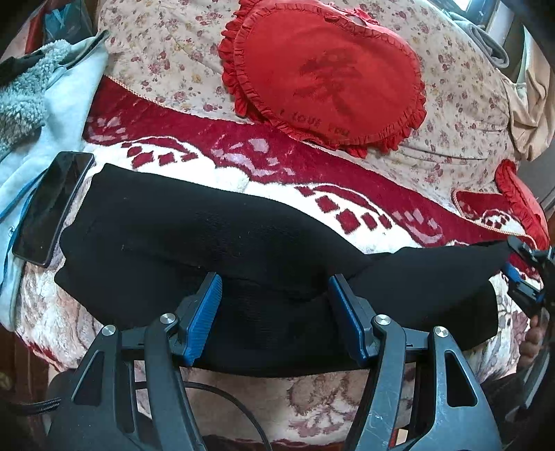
Between the spot at pixel <172, 233> and the spot at pixel <418, 101>, the one lying at greater depth is the spot at pixel <418, 101>.
The camera's distance to the spot at pixel <344, 229> comes out to 22.1 cm.
In this image, the depth of the spot at pixel <288, 287> is roughly 12.7 cm.
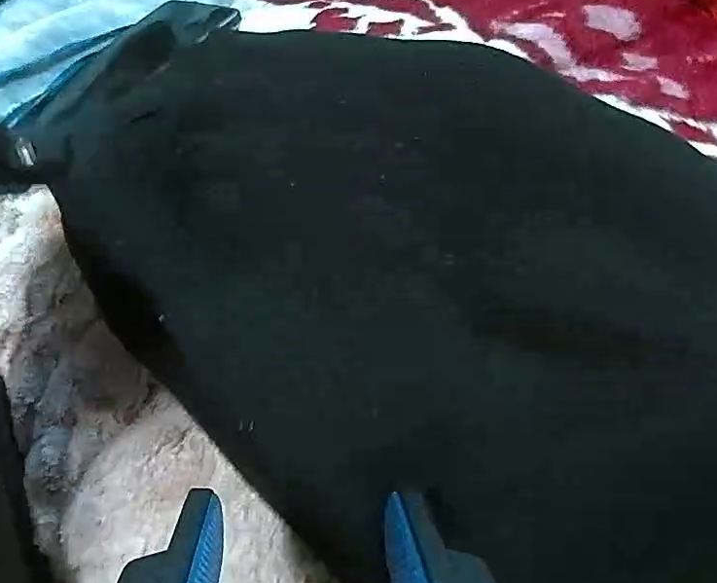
Between the spot at pixel <101, 46> and the spot at pixel <668, 462>, the one lying at greater depth is the spot at pixel <101, 46>.
The camera's distance to the spot at pixel <551, 577> comes out to 10.4 cm.
In this image, the depth of the spot at pixel <131, 149> is roughly 20.5 cm.
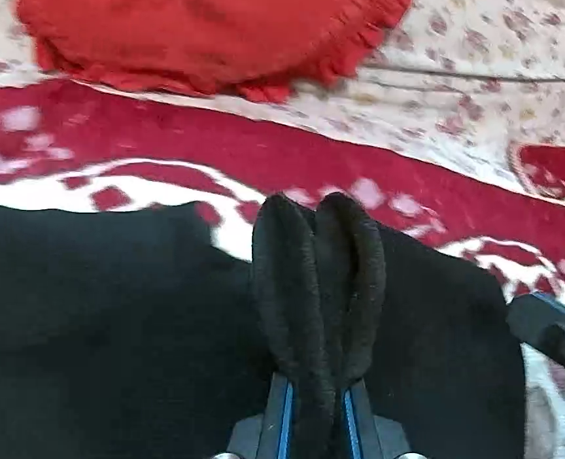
Between the spot at pixel <309, 75> and the spot at pixel <81, 62>, the one lying at greater depth is the spot at pixel <309, 75>.
The camera's distance to the spot at pixel <68, 14> comes out to 31.2 cm.
In this image, the depth of the spot at pixel <414, 184> is roughly 31.3 cm.
